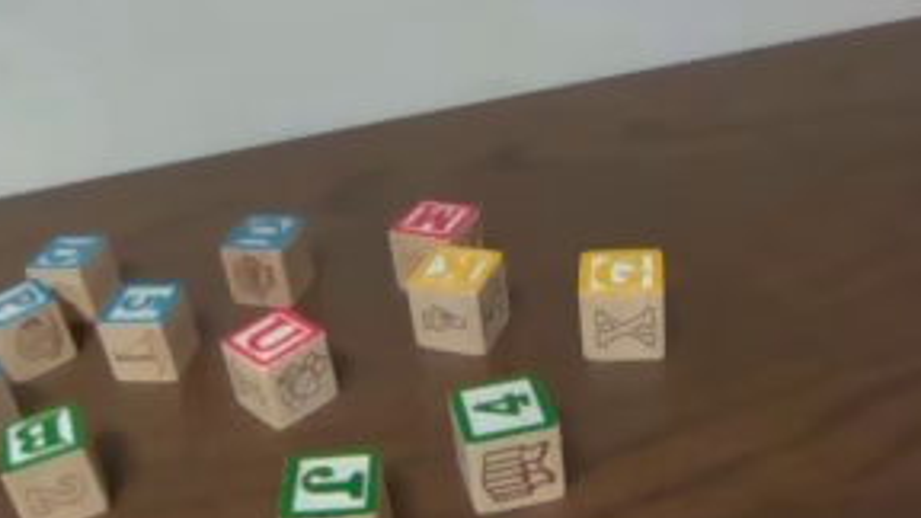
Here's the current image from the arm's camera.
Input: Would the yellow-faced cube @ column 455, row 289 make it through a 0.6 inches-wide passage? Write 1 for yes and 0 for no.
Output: 0
